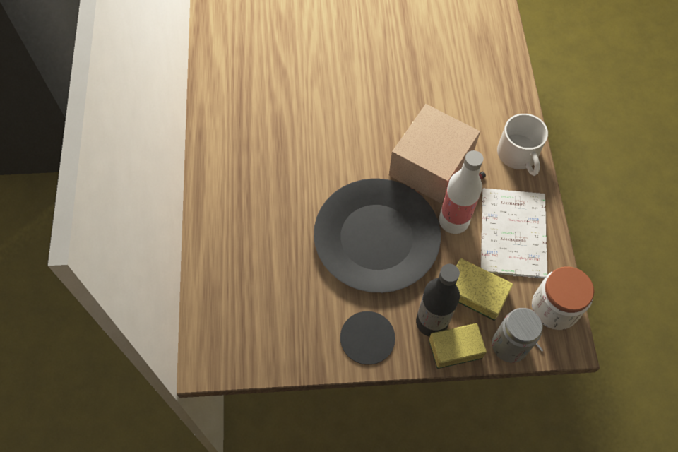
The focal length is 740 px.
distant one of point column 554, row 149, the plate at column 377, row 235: point column 554, row 149
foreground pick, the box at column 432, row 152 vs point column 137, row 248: point column 137, row 248
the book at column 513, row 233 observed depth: 143 centimeters
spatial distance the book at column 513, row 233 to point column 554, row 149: 93 centimeters
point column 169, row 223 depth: 131 centimeters
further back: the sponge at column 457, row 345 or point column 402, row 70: point column 402, row 70
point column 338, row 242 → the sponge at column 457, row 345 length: 30 centimeters
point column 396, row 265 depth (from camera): 140 centimeters
